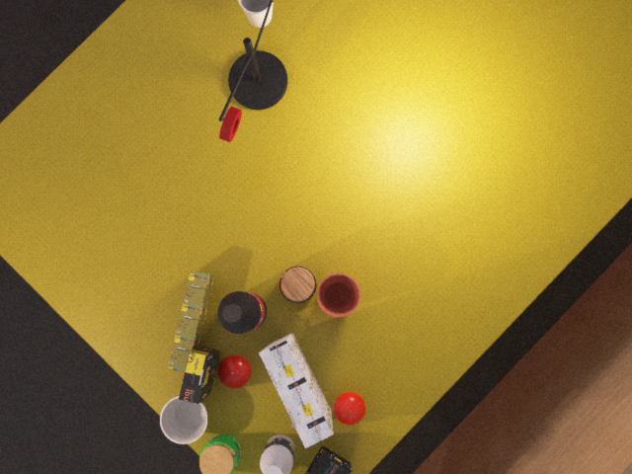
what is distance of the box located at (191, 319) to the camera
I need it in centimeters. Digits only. 154
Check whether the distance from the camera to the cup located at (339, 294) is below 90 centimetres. No.
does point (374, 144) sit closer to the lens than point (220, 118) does No.
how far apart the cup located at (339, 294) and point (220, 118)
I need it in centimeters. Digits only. 44
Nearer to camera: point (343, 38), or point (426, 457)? point (343, 38)
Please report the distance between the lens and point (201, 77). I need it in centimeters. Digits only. 167
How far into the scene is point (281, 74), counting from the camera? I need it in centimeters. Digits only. 165
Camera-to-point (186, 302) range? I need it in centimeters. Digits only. 155
